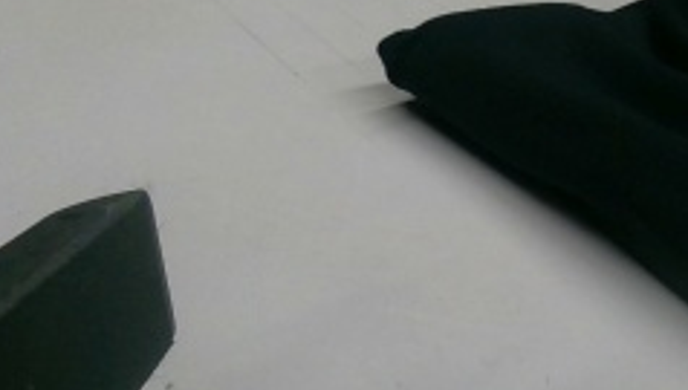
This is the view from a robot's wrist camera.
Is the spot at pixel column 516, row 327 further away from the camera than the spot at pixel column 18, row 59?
no
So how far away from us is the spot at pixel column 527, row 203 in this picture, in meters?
0.228 m
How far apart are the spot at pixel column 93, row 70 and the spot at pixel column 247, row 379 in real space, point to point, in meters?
0.188 m
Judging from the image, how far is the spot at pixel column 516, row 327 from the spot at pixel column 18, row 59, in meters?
0.247 m
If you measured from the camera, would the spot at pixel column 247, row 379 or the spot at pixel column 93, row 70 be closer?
the spot at pixel column 247, row 379
